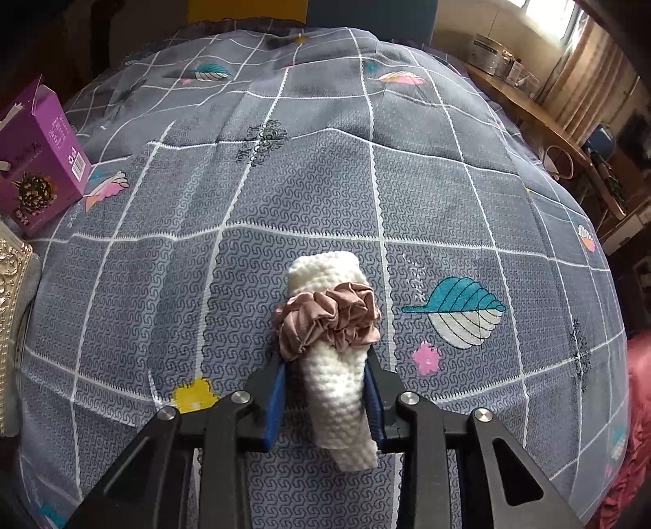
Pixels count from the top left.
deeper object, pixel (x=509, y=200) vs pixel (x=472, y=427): Pixel (x=509, y=200).
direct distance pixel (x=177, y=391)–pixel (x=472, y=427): 5.4 in.
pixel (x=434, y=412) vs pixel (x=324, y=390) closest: Pixel (x=434, y=412).
